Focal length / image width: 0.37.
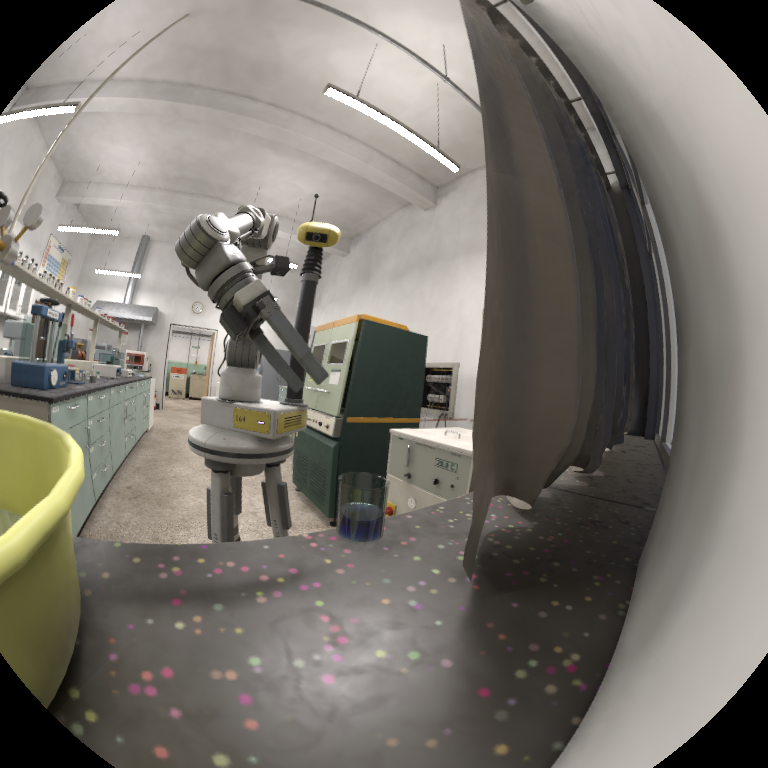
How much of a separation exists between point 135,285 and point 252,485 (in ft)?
19.93

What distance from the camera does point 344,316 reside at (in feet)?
17.66

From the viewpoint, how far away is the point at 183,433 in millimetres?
3829

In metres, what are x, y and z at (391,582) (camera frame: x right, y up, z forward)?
(0.007, -0.192, 0.227)

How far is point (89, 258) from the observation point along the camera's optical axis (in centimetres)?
371.5

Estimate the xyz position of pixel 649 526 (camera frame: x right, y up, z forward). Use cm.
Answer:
(44.2, -23.7, 27.7)

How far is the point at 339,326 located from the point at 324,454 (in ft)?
3.29

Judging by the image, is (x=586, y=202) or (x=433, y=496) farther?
(x=433, y=496)

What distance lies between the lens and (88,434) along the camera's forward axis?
42.90 inches

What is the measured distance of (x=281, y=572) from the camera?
21.8cm

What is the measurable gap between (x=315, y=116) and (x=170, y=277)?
5.47m

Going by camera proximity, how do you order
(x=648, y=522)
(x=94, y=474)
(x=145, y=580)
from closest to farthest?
(x=145, y=580) → (x=648, y=522) → (x=94, y=474)

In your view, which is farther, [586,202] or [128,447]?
[128,447]

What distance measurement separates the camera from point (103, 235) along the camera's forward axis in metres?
3.84

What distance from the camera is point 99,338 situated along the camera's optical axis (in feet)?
13.88

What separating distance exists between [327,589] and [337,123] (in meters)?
3.98

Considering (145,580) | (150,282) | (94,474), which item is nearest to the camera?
(145,580)

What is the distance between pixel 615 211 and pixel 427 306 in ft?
8.45

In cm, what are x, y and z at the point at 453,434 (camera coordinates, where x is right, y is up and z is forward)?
(41.2, -29.9, 162.2)

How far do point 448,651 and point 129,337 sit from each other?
7804 millimetres

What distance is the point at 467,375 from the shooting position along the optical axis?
3.01 meters

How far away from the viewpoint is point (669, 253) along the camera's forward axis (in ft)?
0.56

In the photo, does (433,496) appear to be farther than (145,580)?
Yes
